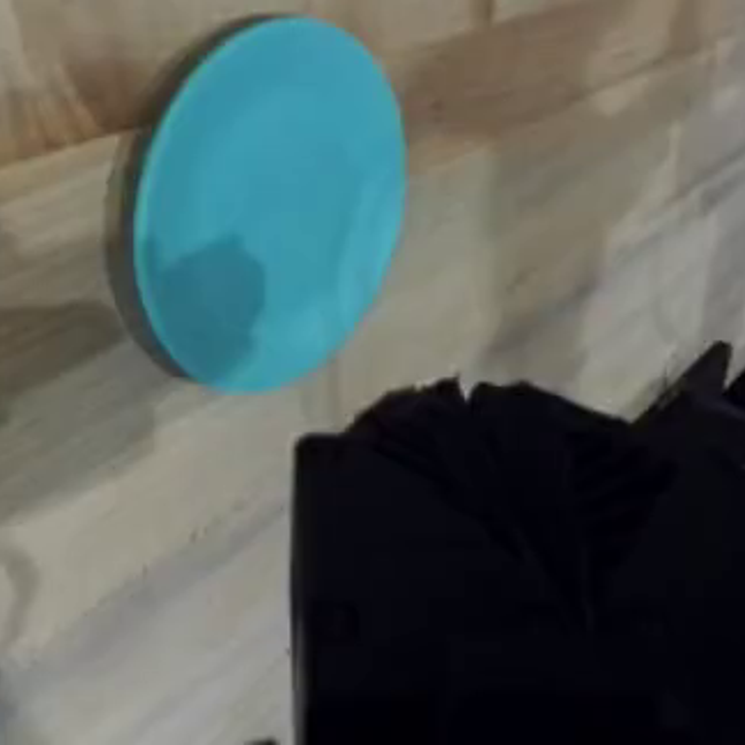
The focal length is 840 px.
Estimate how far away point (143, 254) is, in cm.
22.5
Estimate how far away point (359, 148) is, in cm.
27.6
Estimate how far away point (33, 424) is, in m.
0.223
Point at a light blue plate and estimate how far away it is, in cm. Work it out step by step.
Position in the image: (267, 217)
Edges: (206, 382), (332, 26)
Span in the image = √((332 − 206)² + (382 − 26)²) = 378 px
True span ≈ 11.3 cm
Distance = focal length × true span / span in the image = 840 × 11.3 / 378 = 25.1 cm
